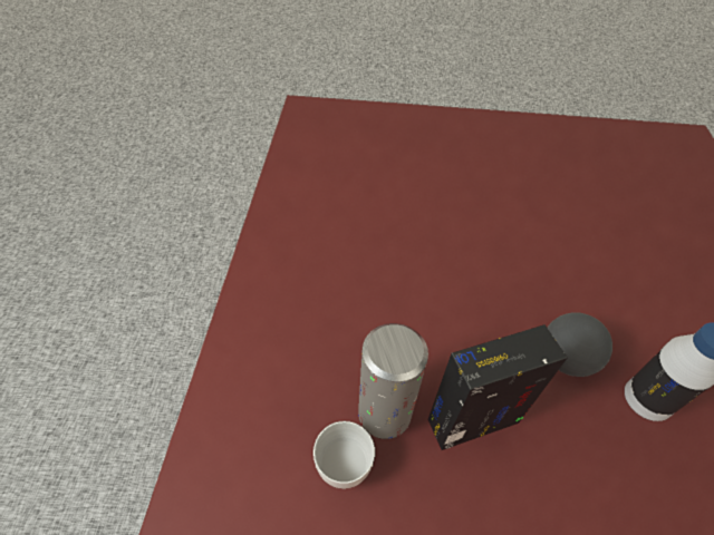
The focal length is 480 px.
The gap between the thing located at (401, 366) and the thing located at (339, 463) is 1 centimetre.
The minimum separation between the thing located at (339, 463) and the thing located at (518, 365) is 7 centimetres.
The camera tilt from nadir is 39°.
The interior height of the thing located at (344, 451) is 3 centimetres.
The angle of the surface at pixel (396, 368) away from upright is 89°.
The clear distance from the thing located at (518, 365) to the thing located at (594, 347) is 6 centimetres.
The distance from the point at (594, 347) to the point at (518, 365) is 15 centimetres.
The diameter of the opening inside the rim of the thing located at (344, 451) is 5 centimetres.
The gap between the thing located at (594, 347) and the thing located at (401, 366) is 15 centimetres.
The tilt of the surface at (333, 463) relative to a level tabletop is 0°.
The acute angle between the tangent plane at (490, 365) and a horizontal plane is 0°.
